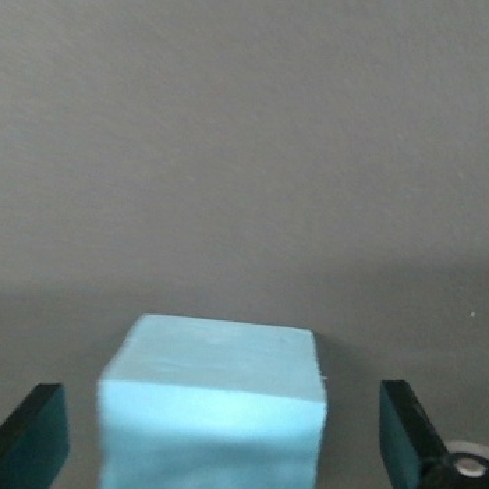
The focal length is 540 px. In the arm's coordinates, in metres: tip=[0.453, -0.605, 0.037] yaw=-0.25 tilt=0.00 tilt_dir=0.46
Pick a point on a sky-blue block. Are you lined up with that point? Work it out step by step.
Sky-blue block: pixel (211, 432)
Where the gripper would land: (225, 417)
Error right in the image: about -0.002 m
Error up in the image: about 0.005 m (measured in the arm's xy plane; from this camera angle, the point appears below the landing spot)
Image right, in the arm's axes = (cos(yaw), sin(yaw)) = (cos(-0.25), sin(-0.25)) = (0.969, -0.247)
Image up, in the arm's axes = (-sin(yaw), cos(yaw)) = (0.247, 0.969)
Move = error right * image right + error up * image up = -0.002 * (0.969, -0.247) + 0.005 * (0.247, 0.969) = (-0.001, 0.005) m
Goal = tip + move = (0.453, -0.605) + (-0.001, 0.005) = (0.452, -0.600) m
Length of the move = sqrt((-0.001)^2 + 0.005^2) = 0.005 m
Lined up (within 0.02 m)? 0.005 < 0.02, so yes
